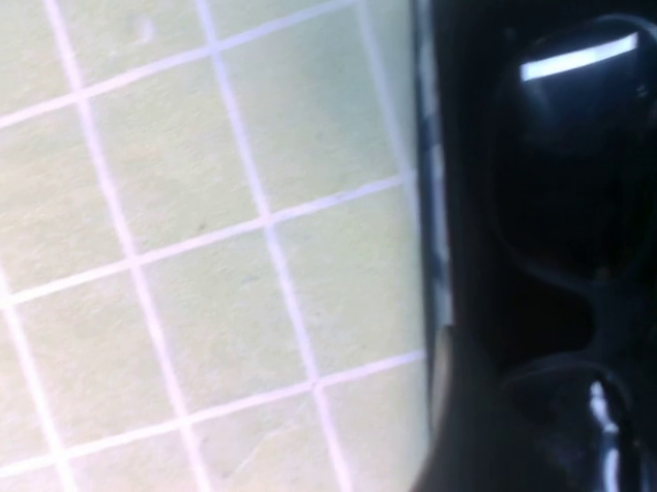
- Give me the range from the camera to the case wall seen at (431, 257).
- Close to 173 millimetres.
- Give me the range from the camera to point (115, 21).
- Close to 175 millimetres.
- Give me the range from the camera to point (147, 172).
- Close to 177 millimetres.
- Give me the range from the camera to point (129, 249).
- Close to 180 millimetres.
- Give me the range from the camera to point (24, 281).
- Close to 184 millimetres.
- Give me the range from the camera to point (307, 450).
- Close to 182 millimetres.
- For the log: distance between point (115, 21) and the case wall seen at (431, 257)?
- Straight line: 109 millimetres.
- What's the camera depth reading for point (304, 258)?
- Roughly 176 millimetres.
